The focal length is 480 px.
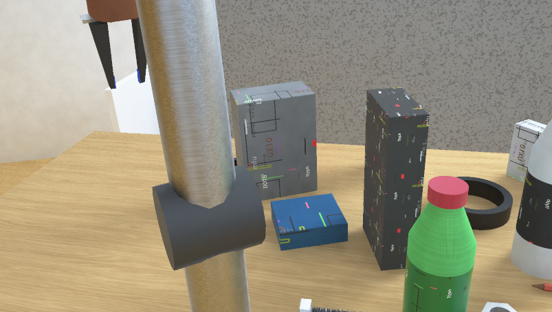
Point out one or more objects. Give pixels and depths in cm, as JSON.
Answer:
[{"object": "box", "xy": [276, 137], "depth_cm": 65.8}, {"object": "bottle", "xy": [440, 254], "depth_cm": 37.6}]

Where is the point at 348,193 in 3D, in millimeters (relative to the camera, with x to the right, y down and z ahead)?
(107, 55, 701)

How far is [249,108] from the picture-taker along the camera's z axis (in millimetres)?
629

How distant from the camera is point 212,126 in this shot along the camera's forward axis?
309mm

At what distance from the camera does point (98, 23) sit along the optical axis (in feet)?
2.14

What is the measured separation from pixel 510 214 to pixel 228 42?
749 millimetres

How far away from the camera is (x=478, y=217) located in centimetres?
59.7

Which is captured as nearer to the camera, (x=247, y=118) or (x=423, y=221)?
(x=423, y=221)

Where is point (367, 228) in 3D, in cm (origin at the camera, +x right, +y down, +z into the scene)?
(11.4, 9.1, 59.5)

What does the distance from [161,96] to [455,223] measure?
242 millimetres

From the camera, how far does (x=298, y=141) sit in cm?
66.9

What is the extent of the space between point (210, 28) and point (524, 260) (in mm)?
437

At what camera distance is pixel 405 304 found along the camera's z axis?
42.5 centimetres

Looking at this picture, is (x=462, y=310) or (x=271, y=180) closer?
(x=462, y=310)

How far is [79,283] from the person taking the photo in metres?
0.55

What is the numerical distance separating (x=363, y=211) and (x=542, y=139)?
21.8 cm

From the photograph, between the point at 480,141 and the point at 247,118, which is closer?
the point at 247,118

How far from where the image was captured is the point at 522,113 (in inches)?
41.25
